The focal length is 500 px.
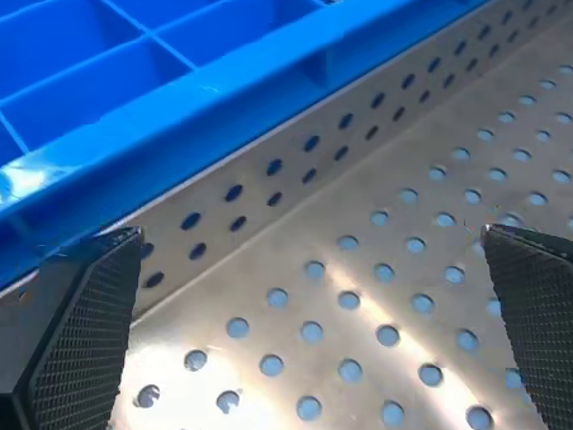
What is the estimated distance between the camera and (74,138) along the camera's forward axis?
0.403 feet

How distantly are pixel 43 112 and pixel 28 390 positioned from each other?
13.3 centimetres

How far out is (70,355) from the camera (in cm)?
6.6

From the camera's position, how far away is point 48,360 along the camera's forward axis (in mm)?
61

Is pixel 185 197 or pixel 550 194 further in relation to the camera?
pixel 550 194

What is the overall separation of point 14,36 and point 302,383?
167 mm

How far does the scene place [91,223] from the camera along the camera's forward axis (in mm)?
131

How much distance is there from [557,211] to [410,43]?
8.4 cm

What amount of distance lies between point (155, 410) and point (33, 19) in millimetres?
152

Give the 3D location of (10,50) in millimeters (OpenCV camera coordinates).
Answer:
(-109, -65, 188)

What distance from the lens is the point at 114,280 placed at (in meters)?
0.084

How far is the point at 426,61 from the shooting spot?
0.196 meters

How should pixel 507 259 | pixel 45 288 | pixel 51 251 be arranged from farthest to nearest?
1. pixel 51 251
2. pixel 507 259
3. pixel 45 288

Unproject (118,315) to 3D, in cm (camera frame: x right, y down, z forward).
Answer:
(-2.9, 1.7, 8.6)

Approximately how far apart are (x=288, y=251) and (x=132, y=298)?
0.312 ft

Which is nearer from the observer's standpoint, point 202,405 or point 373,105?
point 202,405

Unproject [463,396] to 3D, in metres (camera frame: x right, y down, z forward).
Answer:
(0.052, 0.053, 0.154)

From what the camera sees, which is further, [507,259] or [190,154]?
[190,154]

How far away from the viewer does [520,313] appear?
9.3 cm

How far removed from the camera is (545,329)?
85mm

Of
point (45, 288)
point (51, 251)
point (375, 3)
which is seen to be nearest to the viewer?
point (45, 288)

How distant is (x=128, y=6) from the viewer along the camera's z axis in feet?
0.707

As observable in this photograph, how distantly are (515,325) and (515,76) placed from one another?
18.4 cm
